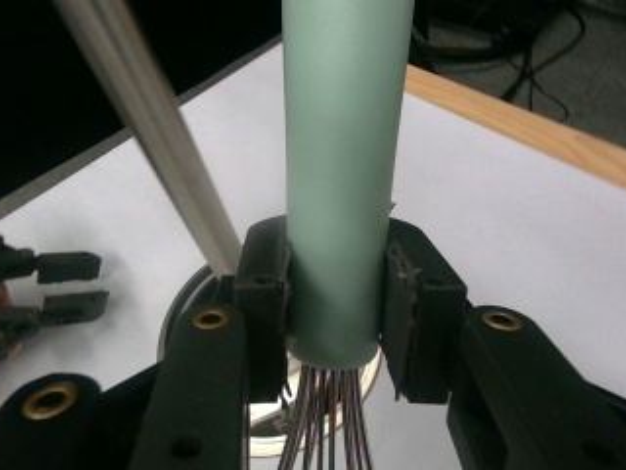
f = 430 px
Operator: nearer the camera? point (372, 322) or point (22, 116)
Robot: point (372, 322)
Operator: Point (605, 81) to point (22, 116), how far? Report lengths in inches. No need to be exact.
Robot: 66 inches
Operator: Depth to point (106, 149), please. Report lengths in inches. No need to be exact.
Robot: 50 inches
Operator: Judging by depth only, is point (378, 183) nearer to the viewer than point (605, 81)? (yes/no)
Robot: yes
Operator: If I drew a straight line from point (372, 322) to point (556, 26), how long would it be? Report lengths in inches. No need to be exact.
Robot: 71 inches
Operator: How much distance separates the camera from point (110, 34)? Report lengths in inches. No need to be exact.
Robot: 4 inches
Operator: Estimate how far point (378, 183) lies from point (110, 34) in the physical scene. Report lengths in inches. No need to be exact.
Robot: 3 inches
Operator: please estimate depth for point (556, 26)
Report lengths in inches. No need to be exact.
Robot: 60 inches
